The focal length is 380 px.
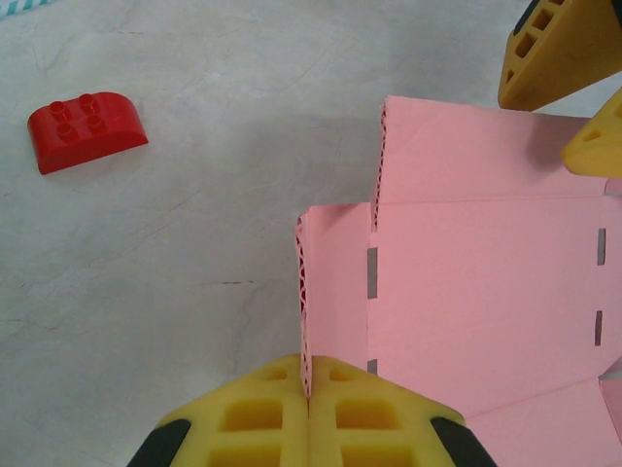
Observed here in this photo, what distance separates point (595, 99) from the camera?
31.1cm

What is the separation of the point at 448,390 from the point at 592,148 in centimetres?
11.2

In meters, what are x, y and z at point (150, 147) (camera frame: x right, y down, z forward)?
(-0.099, -0.055, 0.241)

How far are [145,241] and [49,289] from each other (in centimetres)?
5.3

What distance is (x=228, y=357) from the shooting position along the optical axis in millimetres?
197

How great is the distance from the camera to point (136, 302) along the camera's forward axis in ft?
0.663

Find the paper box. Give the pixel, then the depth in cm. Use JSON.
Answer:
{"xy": [476, 293], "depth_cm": 16.8}

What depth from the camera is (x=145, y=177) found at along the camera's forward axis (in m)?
0.232

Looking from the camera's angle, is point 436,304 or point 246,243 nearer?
point 436,304

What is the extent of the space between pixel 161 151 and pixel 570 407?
0.887ft

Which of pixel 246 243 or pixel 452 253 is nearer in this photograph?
pixel 452 253

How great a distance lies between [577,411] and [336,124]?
0.715ft

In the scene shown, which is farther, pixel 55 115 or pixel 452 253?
pixel 55 115

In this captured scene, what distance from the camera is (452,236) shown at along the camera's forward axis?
0.161 m

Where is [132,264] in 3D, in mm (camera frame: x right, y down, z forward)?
(-96, 16, 210)

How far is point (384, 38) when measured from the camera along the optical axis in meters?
0.310

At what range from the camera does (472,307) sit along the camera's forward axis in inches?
6.59

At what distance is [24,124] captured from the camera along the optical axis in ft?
0.778
